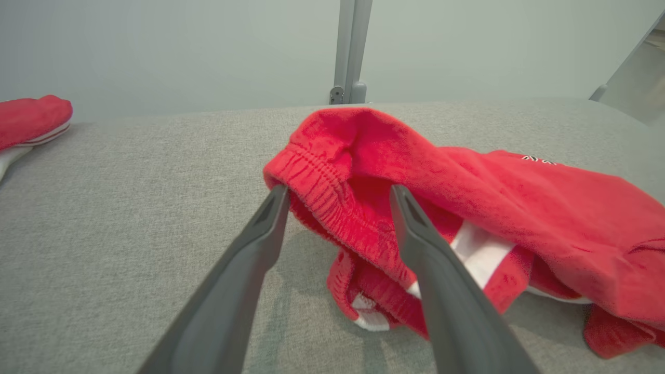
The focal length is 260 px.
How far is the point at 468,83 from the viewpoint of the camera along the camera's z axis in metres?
0.74

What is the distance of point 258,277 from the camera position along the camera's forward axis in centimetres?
7.4

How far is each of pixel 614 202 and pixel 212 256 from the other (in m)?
0.27

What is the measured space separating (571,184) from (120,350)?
0.29 metres

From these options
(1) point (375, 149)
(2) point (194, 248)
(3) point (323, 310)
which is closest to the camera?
(1) point (375, 149)

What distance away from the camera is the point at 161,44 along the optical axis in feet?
1.60

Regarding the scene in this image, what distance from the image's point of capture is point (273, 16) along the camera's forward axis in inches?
19.85

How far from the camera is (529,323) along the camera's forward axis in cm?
15.5

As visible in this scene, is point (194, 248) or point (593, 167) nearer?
point (194, 248)

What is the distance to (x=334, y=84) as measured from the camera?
25.43 inches

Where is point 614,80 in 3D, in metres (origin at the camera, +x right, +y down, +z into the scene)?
(1.012, -0.352, 0.850)

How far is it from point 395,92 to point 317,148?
66.0 centimetres

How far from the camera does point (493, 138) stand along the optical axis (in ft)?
0.99

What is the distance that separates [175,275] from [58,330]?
0.213 ft

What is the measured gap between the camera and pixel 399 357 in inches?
5.42

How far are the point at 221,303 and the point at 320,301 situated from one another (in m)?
0.11

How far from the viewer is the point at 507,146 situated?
29.2cm

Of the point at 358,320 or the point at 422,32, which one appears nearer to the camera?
the point at 358,320

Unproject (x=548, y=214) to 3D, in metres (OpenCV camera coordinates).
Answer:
(0.124, 0.021, 0.142)

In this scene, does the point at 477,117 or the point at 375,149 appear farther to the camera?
the point at 477,117

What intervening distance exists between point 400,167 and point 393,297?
0.216 ft

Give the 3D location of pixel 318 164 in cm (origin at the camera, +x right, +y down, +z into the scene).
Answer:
(-0.6, -0.6, 11.2)

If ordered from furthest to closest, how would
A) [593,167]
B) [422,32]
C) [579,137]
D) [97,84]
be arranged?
[422,32]
[97,84]
[579,137]
[593,167]
